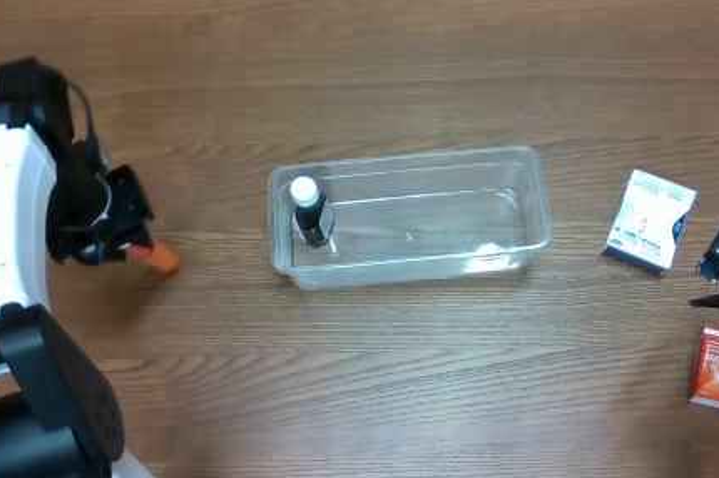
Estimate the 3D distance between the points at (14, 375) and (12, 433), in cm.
4.8
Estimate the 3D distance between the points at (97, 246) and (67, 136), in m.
0.142
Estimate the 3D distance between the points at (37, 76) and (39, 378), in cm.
33.3
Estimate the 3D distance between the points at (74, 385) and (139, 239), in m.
0.315
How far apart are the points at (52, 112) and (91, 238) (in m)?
0.160
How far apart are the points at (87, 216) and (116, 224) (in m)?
0.038
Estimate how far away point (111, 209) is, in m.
0.722
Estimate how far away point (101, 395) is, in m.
0.502
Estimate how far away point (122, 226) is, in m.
0.731
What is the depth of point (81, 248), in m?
0.728
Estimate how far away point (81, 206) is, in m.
0.683
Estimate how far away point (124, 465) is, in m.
0.572
